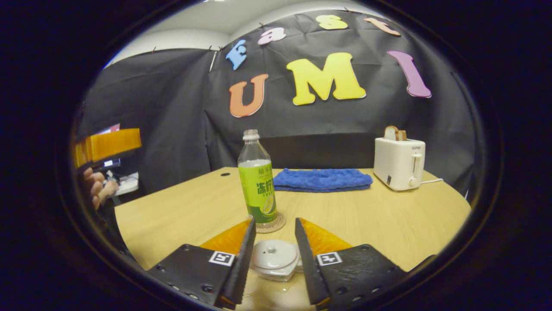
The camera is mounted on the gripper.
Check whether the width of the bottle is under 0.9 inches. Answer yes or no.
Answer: no
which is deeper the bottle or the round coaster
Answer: the round coaster
